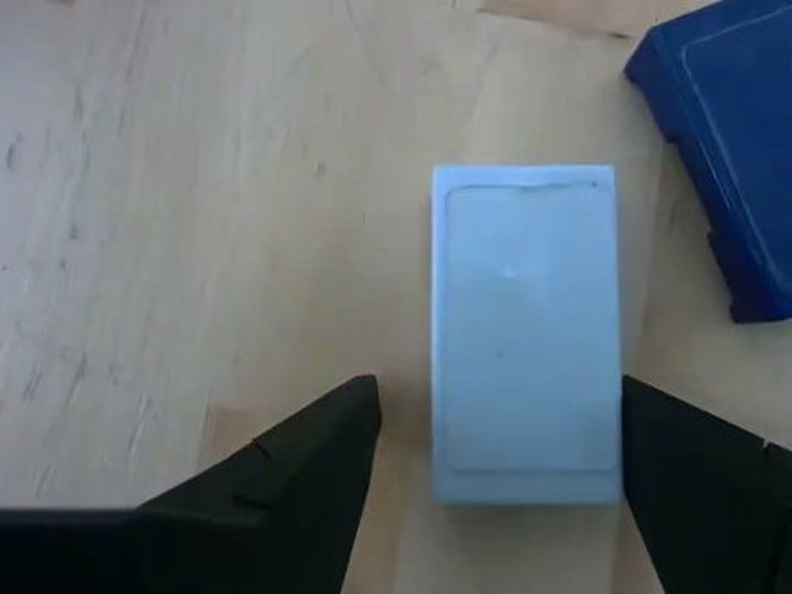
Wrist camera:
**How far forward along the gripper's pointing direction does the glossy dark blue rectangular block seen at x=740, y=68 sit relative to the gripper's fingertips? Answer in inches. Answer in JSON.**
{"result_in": 0.5}

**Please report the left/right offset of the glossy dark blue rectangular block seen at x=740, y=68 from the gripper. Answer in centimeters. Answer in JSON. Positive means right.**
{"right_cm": 4.6}

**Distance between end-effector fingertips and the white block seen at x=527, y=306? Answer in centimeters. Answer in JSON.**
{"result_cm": 2.3}

